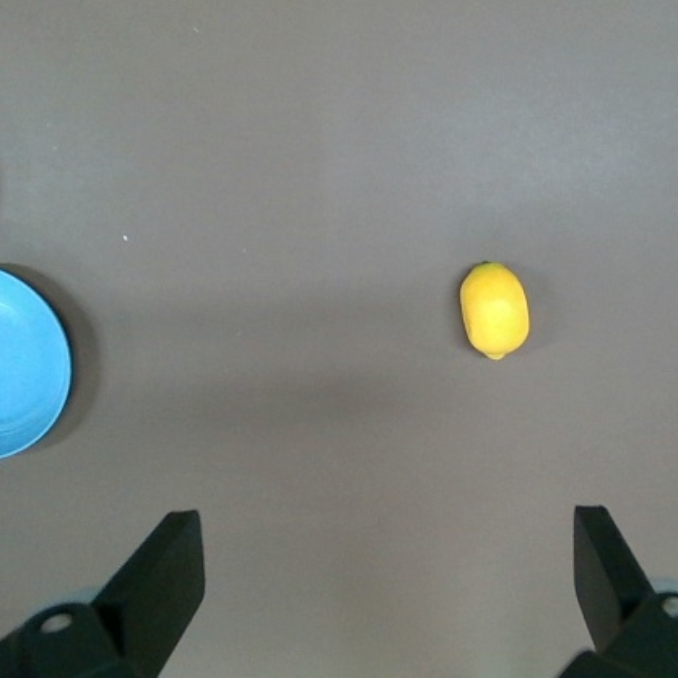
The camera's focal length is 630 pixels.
I need to know whether the lemon is narrow enough for fingers that open to 4.4cm. Is it? nope
Does the lemon need moving right or left to be centred horizontally in the frame? left
